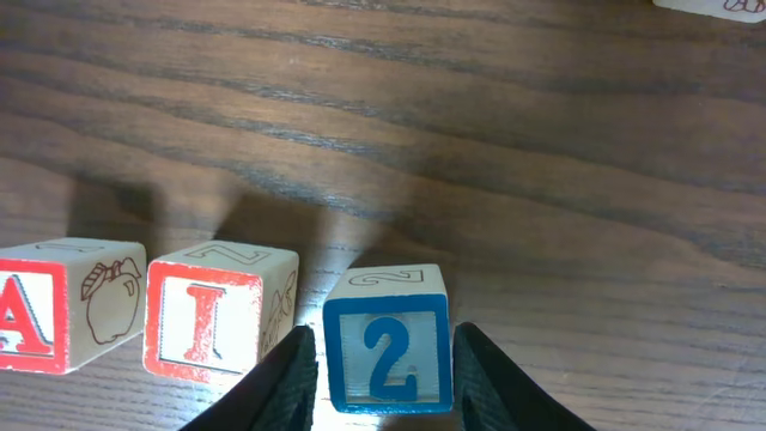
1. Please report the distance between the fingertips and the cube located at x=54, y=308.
8.3 cm
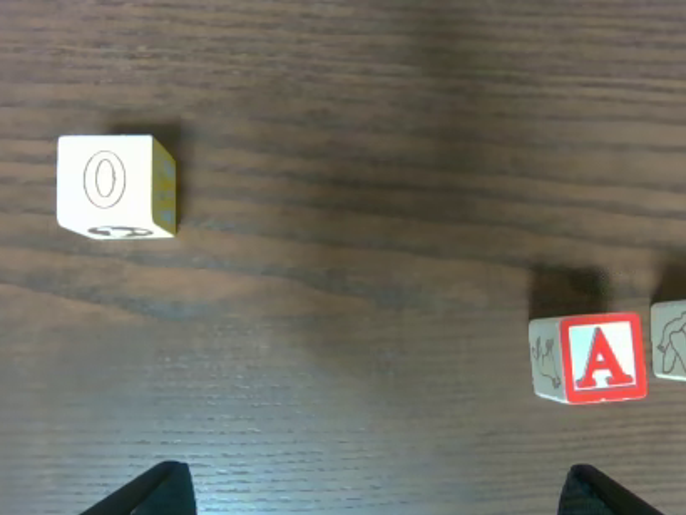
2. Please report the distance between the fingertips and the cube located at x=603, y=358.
12.1 cm
